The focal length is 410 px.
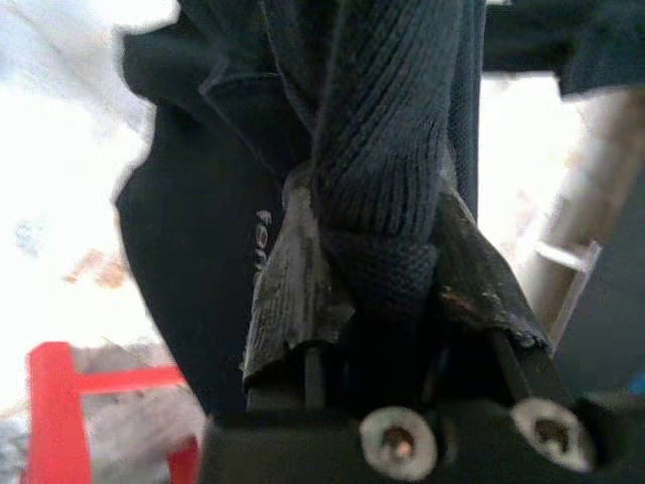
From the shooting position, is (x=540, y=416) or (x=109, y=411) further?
(x=109, y=411)

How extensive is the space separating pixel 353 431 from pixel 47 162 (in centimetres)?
77.8

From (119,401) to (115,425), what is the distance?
0.211 feet

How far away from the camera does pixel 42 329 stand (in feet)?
2.50

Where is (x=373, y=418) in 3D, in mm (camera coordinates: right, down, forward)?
(8, 29, 64)

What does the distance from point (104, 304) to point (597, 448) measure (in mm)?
888

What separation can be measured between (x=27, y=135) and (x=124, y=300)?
0.35 meters

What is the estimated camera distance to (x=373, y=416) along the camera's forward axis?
6.4 cm

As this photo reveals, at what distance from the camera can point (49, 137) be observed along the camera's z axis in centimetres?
65.5

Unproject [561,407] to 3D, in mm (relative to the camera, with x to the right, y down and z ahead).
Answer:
(39, 28, 66)

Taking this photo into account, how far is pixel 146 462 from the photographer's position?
0.99 m

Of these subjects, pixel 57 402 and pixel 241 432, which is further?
pixel 57 402

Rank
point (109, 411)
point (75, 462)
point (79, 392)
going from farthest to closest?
point (109, 411) > point (79, 392) > point (75, 462)

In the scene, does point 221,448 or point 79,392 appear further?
point 79,392

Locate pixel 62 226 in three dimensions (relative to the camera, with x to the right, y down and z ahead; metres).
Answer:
(-0.468, -0.017, 0.715)

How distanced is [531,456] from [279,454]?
0.04 m

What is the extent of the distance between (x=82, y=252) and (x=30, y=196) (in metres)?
0.13

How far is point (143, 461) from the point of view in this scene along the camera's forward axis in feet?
3.22

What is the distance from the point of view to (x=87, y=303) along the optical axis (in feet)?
2.57

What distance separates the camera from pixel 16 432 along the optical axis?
80.4cm

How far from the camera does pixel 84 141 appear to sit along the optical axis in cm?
68.1

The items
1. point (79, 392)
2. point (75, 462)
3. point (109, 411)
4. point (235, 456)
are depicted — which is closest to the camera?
point (235, 456)

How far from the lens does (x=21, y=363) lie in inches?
30.10
